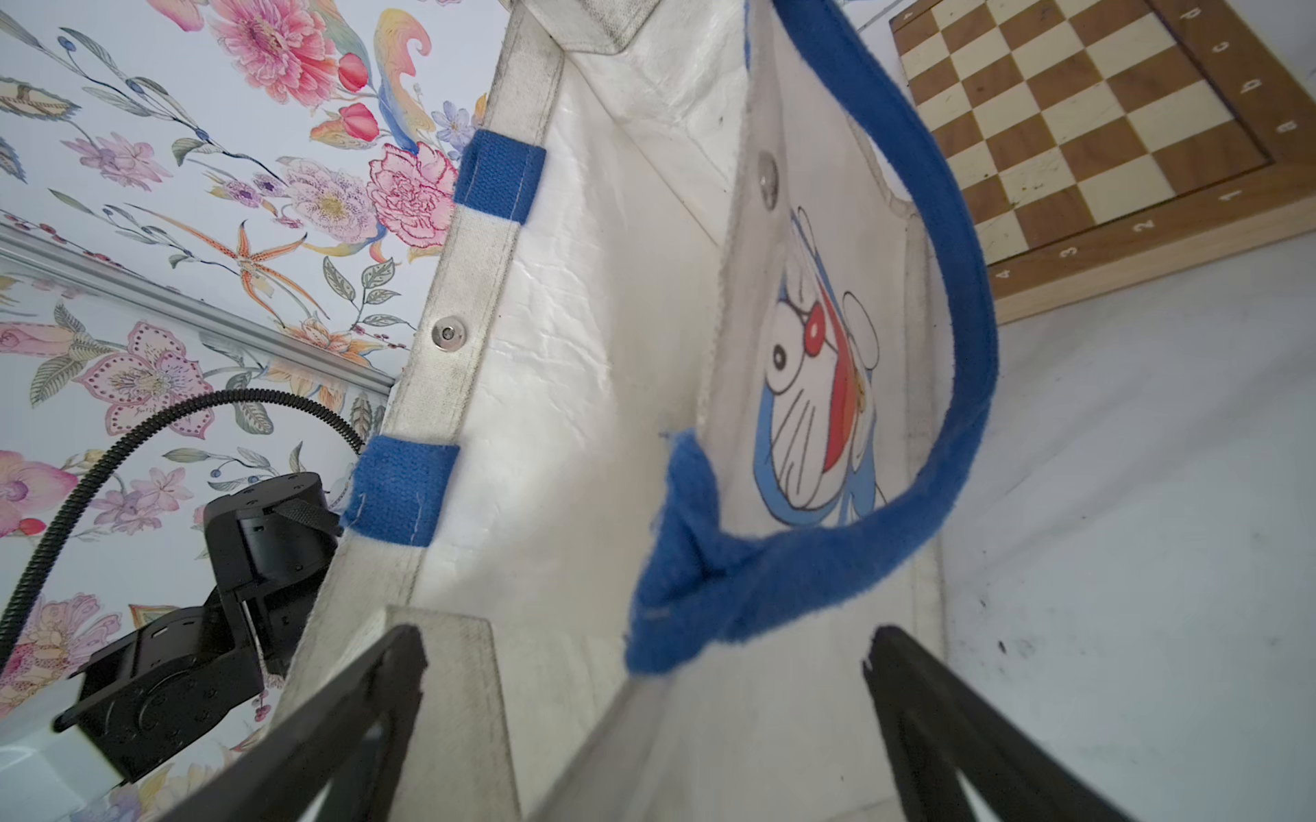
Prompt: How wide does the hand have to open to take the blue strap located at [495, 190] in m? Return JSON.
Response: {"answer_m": 0.035}

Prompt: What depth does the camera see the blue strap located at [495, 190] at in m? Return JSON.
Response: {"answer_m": 0.222}

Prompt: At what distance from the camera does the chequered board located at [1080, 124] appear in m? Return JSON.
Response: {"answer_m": 0.235}

